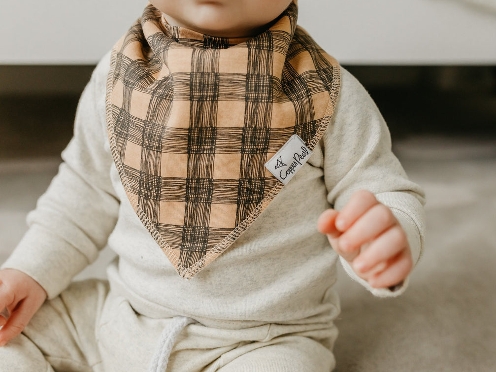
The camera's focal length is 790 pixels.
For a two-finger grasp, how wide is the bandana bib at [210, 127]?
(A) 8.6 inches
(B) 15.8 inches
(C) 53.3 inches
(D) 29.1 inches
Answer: A
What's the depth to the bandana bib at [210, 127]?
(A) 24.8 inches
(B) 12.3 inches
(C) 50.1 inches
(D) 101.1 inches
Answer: A
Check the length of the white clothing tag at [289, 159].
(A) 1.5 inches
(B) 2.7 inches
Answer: A
